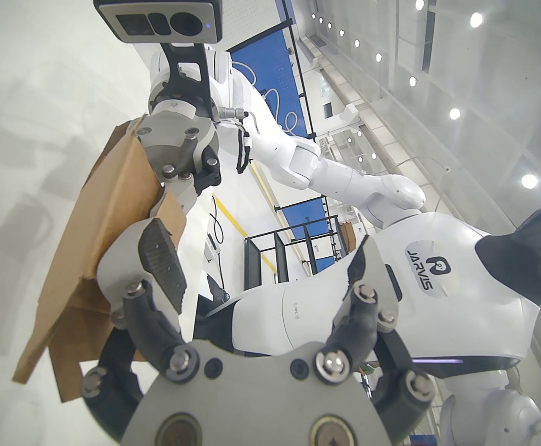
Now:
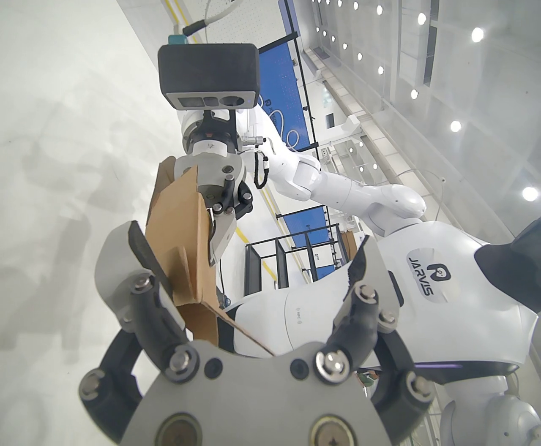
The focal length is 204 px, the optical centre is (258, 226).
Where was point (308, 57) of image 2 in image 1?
[305, 45]
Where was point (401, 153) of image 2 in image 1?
[400, 142]
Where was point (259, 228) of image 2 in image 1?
[257, 221]
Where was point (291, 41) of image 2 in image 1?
[286, 29]
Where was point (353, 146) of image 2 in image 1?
[352, 136]
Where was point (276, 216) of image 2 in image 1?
[275, 208]
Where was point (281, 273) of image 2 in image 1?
[281, 266]
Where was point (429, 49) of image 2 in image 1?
[427, 35]
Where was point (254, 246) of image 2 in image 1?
[253, 240]
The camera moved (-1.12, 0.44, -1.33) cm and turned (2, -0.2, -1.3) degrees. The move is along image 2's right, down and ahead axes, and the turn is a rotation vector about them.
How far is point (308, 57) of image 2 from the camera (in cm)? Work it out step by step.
Match in image 1: (305, 45)
Lens distortion: too large to triangulate
Estimated depth: about 583.4 cm
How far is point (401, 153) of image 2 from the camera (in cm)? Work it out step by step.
Match in image 1: (400, 142)
Lens distortion: too large to triangulate
Estimated depth: about 457.6 cm
